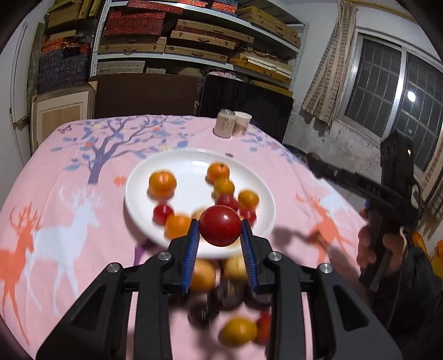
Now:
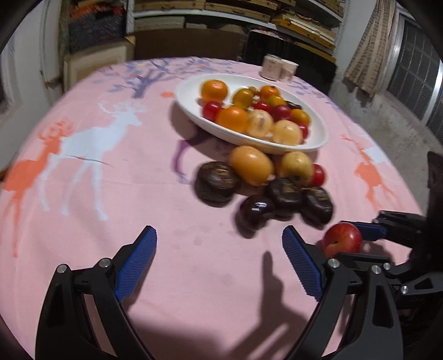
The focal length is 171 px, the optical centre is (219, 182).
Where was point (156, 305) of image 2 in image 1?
out of view
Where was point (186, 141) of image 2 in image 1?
[141, 246]
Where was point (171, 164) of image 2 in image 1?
hidden
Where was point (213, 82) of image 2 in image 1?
[160, 175]
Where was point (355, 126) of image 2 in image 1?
[310, 175]
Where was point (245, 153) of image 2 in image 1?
hidden
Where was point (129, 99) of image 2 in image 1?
[85, 186]
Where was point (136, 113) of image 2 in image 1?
[93, 208]
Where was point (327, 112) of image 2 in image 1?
[281, 169]
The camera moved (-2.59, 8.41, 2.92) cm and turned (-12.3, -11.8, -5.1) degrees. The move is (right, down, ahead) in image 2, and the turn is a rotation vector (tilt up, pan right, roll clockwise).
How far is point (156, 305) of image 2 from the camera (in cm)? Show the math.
In image 1: out of view, so can't triangulate
Estimated depth ≈ 9.0 cm
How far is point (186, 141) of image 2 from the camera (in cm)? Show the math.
In image 1: (141, 246)
Lens distortion: too large to triangulate
Estimated depth ≈ 20.4 cm
